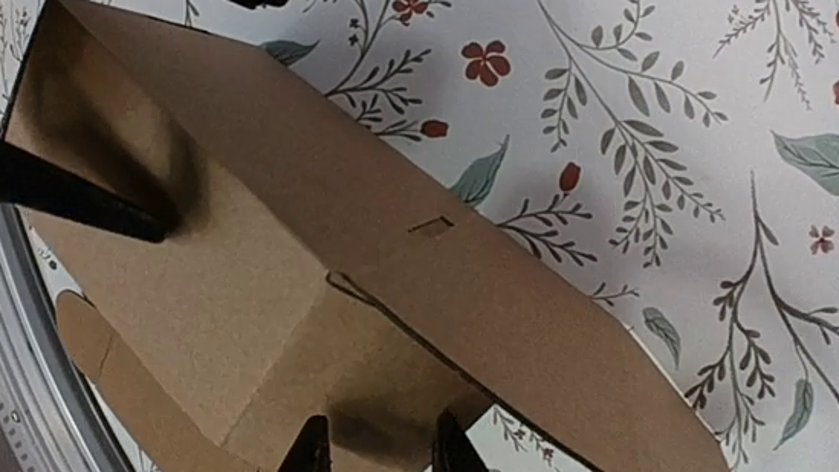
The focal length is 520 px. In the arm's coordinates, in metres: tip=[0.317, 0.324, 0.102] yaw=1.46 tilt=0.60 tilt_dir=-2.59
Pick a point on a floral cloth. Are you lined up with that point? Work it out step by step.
Floral cloth: pixel (590, 6)
Spot straight below the gripper: (383, 432)
Gap right in the image ≈ 0.043 m
Gap up in the image ≈ 0.106 m
Image right, in the arm's axes = (cos(yaw), sin(yaw)) = (cos(1.46), sin(1.46)) = (0.111, 0.994)
Image up, in the arm's axes = (-sin(yaw), cos(yaw)) = (-0.994, 0.111)
Move = gap right * image right + gap up * image up = 0.043 * (0.111, 0.994) + 0.106 * (-0.994, 0.111) = (-0.101, 0.055) m
New position = tip + move = (0.317, 0.324) + (-0.101, 0.055) = (0.216, 0.379) m
Distance to move = sqrt((-0.101)^2 + 0.055^2) = 0.115 m
Lined up (within 0.02 m)? 0.115 >= 0.02, so no
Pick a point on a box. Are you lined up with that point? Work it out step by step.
Box: pixel (321, 281)
Spot straight below the gripper: (383, 432)
Gap right in the image ≈ -0.004 m
Gap up in the image ≈ 0.034 m
Image right, in the arm's axes = (cos(yaw), sin(yaw)) = (cos(1.46), sin(1.46)) = (0.111, 0.994)
Image up, in the arm's axes = (-sin(yaw), cos(yaw)) = (-0.994, 0.111)
Move = gap right * image right + gap up * image up = -0.004 * (0.111, 0.994) + 0.034 * (-0.994, 0.111) = (-0.034, 0.000) m
New position = tip + move = (0.317, 0.324) + (-0.034, 0.000) = (0.283, 0.324) m
Distance to move = sqrt((-0.034)^2 + 0.000^2) = 0.034 m
Lined up (within 0.02 m)? 0.034 >= 0.02, so no
